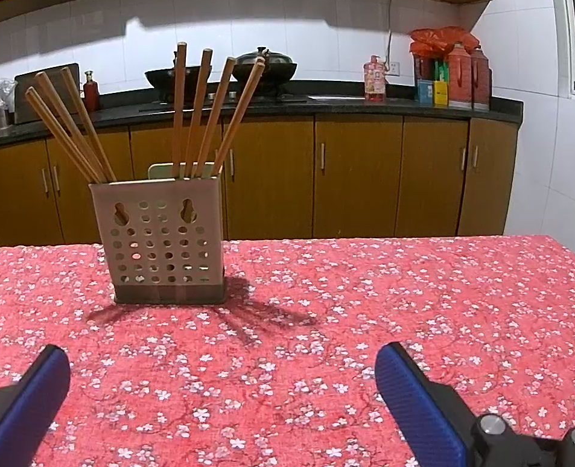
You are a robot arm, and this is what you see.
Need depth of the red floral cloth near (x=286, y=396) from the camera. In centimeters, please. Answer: 27.9 centimeters
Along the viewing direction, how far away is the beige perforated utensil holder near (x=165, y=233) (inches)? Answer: 14.2 inches
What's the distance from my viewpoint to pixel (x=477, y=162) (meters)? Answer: 1.700 meters
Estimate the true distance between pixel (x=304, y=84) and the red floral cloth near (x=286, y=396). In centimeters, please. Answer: 192.9 centimeters
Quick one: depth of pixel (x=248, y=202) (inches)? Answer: 61.7 inches
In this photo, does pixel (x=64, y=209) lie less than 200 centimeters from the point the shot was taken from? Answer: yep
